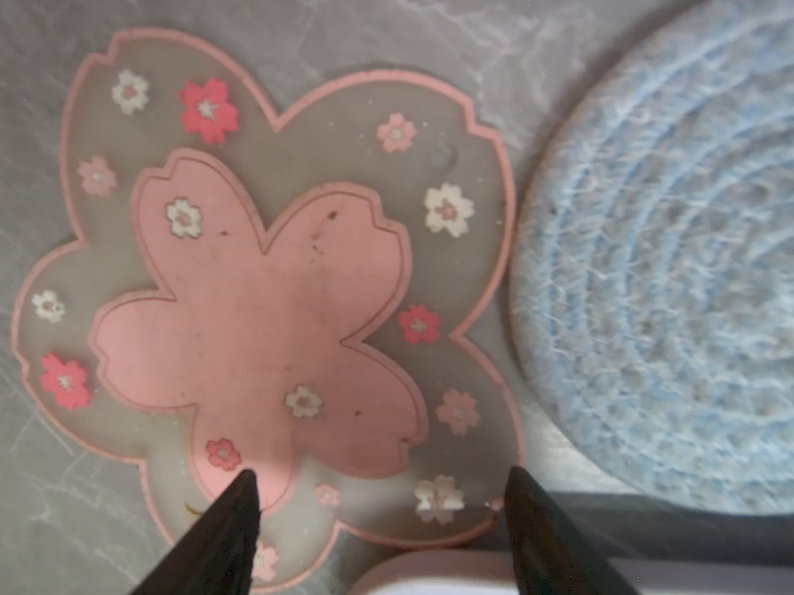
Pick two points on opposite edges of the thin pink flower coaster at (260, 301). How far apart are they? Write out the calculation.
True size: about 13.9 cm
Opposite edges: (27, 278), (487, 358)
Size in the image = sqrt((487 - 27)^2 + (358 - 278)^2) = 467 px
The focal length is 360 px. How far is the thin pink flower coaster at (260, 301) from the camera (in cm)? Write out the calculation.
Distance from the camera = focal length * true size / size in the image = 360 * 13.9 / 467 = 10.7 cm
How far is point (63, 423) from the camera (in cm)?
12.1
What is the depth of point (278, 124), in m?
0.09
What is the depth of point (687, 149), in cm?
7.5
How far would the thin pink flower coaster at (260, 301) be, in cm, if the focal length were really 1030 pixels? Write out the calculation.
Distance from the camera = focal length * true size / size in the image = 1030 * 13.9 / 467 = 30.7 cm
